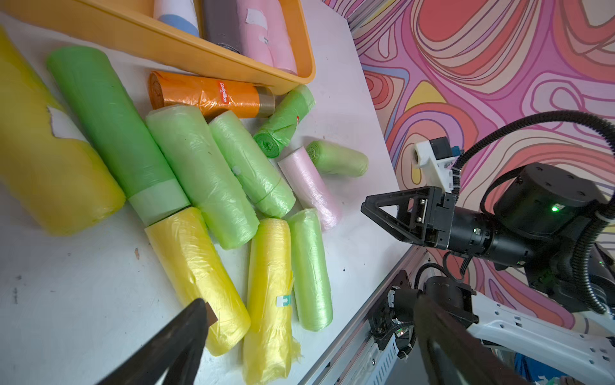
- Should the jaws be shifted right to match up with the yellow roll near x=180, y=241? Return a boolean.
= False
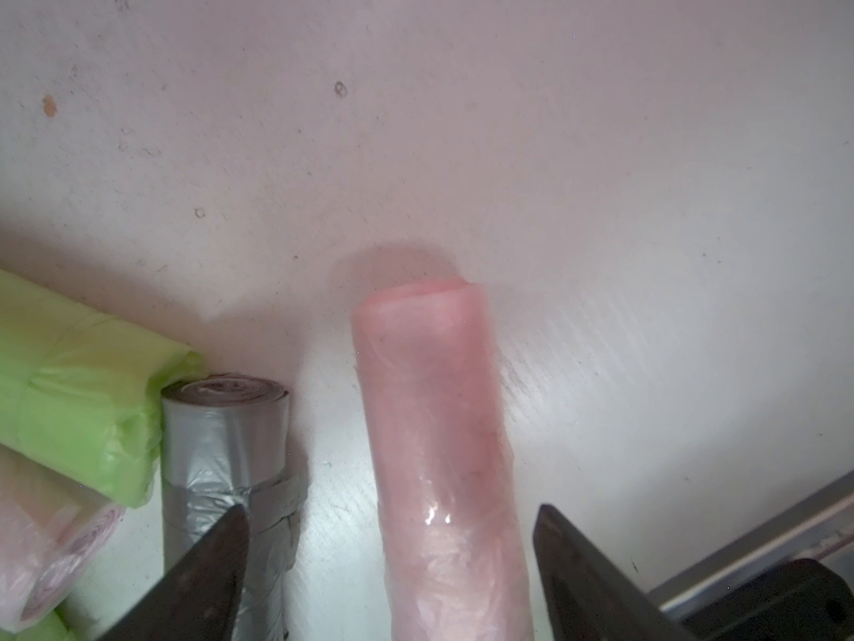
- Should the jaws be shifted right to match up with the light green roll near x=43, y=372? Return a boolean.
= False
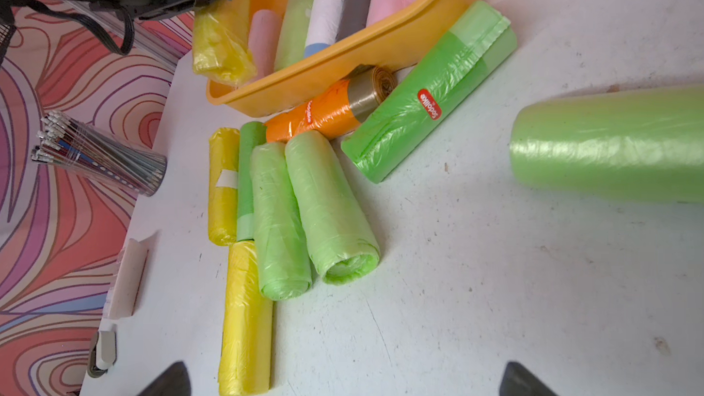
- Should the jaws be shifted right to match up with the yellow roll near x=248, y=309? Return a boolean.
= False
